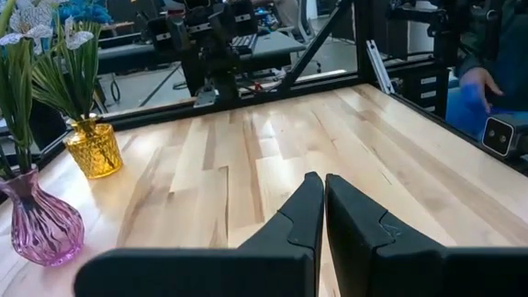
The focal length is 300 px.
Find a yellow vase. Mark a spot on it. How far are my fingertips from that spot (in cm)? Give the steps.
Where the fingertips would meet: pixel (324, 186), depth ≈ 11.0 cm
Yellow vase: pixel (90, 144), depth ≈ 48.2 cm
Forward = object depth - fingertip depth = 48.2 - 11.0 = 37.2 cm
Right of the fingertips ≈ -34.7 cm
Down from the fingertips ≈ -0.2 cm
Distance = √(forward² + right² + down²) = √(37.2² + (-34.7)² + (-0.2)²) = 50.9 cm
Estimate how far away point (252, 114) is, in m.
0.677
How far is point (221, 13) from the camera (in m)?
0.510
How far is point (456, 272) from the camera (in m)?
0.035
